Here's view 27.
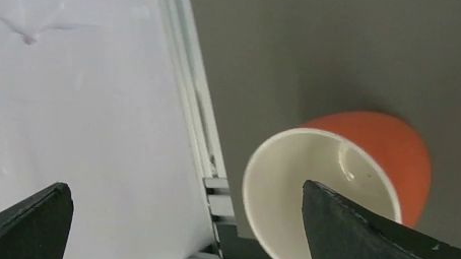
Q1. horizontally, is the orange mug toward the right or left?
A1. right

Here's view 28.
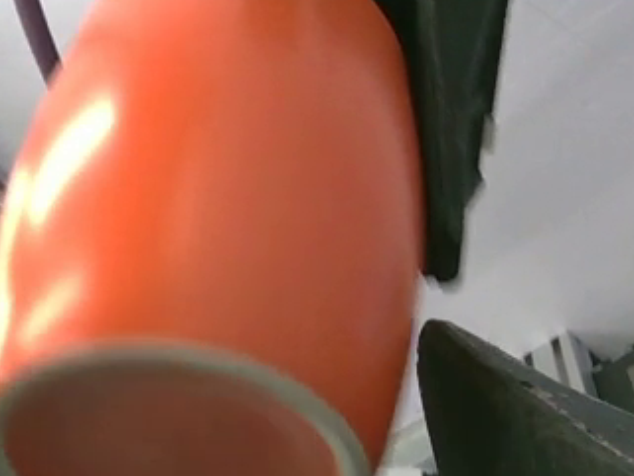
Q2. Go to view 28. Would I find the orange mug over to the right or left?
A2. left

